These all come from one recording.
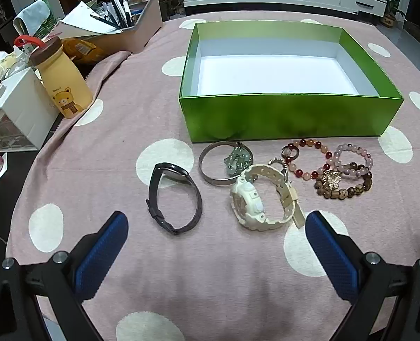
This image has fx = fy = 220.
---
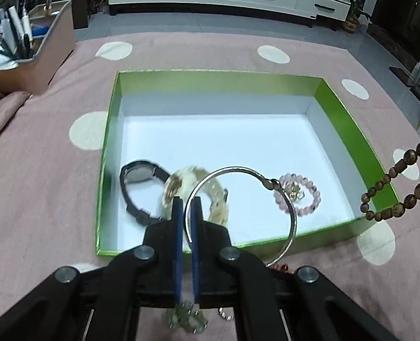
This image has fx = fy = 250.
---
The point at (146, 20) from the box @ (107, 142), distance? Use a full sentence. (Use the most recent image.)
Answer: The distance separating the point at (146, 20) and the box @ (107, 142) is roughly 160.3 centimetres.
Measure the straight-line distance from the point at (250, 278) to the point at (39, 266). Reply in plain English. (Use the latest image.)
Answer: Straight-line distance, the point at (250, 278) to the point at (39, 266): 21.5 centimetres.
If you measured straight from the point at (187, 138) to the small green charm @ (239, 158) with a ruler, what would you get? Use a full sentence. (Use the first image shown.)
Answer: distance from the point at (187, 138) to the small green charm @ (239, 158) is roughly 7.5 centimetres
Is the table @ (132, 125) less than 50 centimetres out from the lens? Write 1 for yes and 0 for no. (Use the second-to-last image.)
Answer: 1
